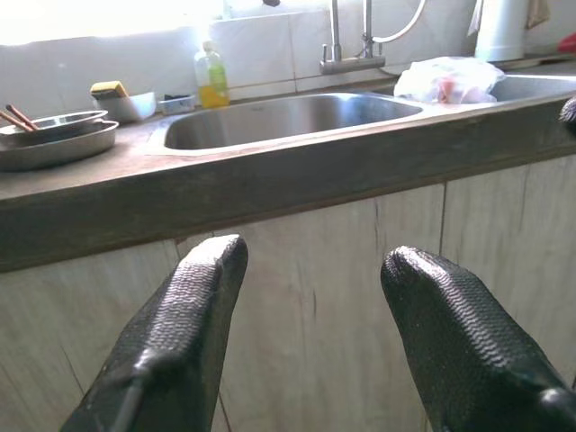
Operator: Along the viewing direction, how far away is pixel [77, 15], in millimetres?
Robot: approx. 914mm
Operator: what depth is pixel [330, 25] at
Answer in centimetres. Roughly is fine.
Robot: approx. 91cm
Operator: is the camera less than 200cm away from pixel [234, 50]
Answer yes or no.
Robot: yes
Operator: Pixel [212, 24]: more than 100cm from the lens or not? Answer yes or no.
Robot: no
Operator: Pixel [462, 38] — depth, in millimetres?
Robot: approx. 1023mm
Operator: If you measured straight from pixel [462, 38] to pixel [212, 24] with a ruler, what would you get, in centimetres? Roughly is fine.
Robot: approx. 69cm
